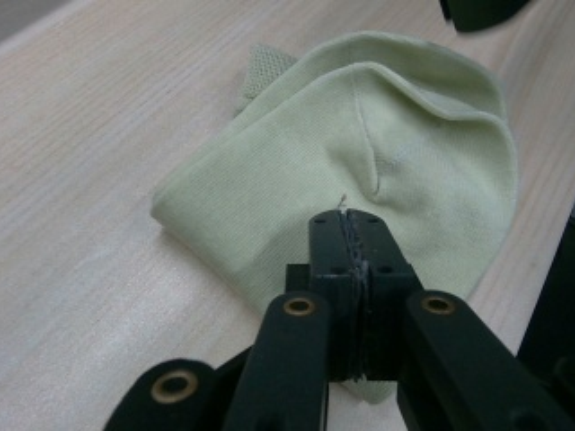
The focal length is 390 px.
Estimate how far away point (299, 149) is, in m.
0.110
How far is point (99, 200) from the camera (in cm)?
11.5
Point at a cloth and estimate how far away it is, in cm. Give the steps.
Location: (363, 108)
Endpoints: (156, 189), (514, 155)
Size in pixels = √((514 − 156)² + (189 − 155)²) = 360 px
Real size ≈ 9.9 cm
Distance = focal length × real size ÷ size in pixels = 390 × 9.9 ÷ 360 = 10.7 cm
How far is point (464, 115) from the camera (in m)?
0.113
